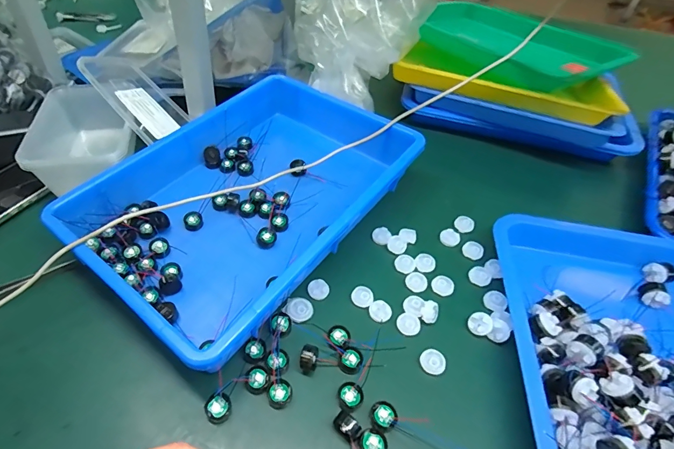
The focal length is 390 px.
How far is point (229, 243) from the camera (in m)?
0.42
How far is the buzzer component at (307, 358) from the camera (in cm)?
34.3
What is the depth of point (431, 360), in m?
0.34
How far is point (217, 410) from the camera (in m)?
0.31
